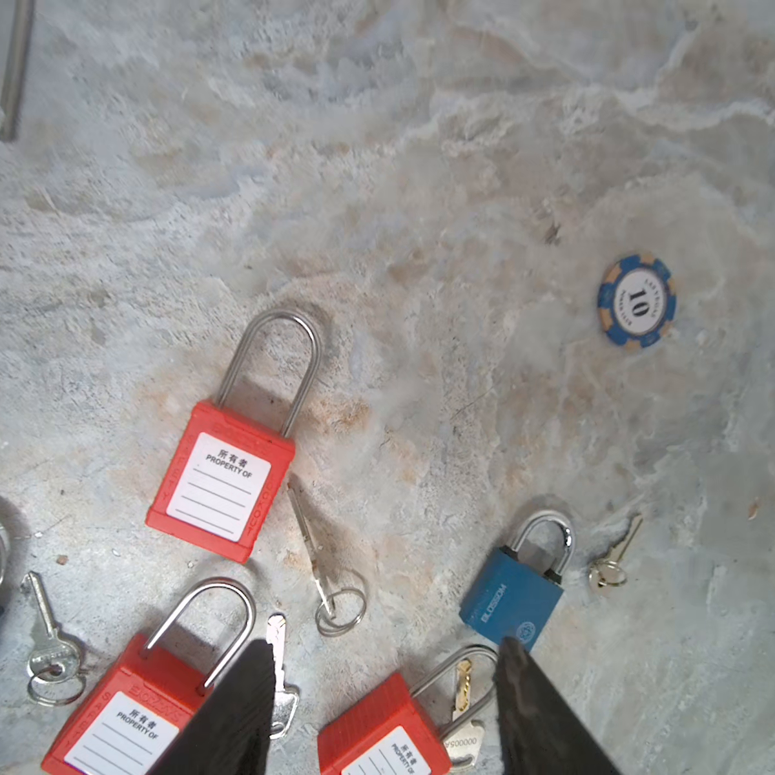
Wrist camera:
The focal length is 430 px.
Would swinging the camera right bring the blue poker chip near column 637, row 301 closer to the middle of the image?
yes
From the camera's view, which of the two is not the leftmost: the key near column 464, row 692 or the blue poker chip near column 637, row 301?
the blue poker chip
